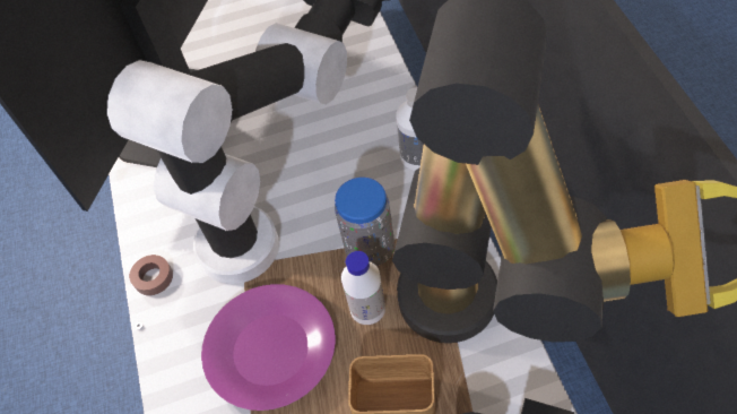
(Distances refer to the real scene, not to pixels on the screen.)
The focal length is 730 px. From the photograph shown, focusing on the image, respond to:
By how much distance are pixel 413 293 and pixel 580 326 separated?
0.332m

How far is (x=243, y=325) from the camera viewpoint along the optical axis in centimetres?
106.0

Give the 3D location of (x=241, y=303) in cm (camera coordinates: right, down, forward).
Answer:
(-18.3, 14.0, 106.7)

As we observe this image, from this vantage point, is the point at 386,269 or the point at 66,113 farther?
the point at 386,269

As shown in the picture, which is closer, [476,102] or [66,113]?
[476,102]

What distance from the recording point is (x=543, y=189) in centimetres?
68.0

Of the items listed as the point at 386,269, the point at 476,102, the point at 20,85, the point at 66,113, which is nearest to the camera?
the point at 476,102

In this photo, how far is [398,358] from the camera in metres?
0.937

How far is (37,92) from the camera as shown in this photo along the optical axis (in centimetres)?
92.8

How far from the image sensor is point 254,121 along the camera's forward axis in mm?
1283

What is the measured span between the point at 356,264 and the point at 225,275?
23.9 centimetres

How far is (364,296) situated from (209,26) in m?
0.719

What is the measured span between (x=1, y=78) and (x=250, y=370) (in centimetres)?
48.0

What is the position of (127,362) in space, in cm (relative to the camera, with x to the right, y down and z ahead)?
(-58.1, 37.6, 179.8)

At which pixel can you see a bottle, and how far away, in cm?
[363, 289], 96.2 cm

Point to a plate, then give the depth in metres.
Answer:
(268,347), 1.038 metres

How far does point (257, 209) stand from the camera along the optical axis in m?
1.134

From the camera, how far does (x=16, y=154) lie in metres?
2.209

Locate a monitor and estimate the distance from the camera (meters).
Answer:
(86, 33), 0.998 meters

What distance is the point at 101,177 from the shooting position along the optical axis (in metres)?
1.085
